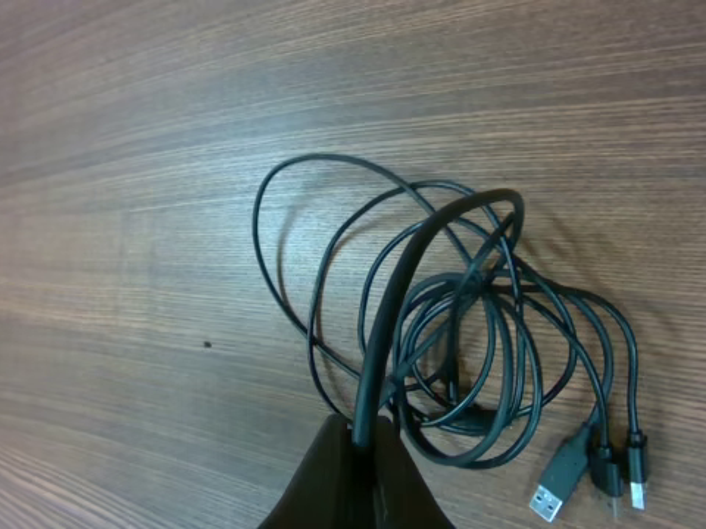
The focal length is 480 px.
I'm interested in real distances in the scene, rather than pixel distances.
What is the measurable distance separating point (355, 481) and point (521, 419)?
184 mm

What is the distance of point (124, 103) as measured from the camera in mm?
410

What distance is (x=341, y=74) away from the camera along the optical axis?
0.306m

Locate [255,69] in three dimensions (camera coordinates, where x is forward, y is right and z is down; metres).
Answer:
(0.342, -0.070, -0.140)

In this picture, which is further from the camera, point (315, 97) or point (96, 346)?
point (96, 346)

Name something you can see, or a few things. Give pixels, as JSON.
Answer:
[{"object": "cables", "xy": [466, 331]}]

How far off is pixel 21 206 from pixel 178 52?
0.237 metres

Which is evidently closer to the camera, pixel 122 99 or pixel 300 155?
pixel 300 155

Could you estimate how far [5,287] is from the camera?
18.55 inches

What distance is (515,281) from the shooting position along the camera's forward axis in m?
0.227

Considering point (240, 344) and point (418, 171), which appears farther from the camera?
point (240, 344)

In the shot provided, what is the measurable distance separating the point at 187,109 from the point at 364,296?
21.4 cm

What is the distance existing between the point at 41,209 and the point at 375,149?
35.0 cm

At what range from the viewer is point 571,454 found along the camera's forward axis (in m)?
0.218

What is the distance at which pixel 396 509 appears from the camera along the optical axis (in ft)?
0.193

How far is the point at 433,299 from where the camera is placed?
24.7 cm

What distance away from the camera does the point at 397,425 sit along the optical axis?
9.72 inches

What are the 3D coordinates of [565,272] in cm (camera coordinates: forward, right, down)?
(23.3, 10.5, 0.4)
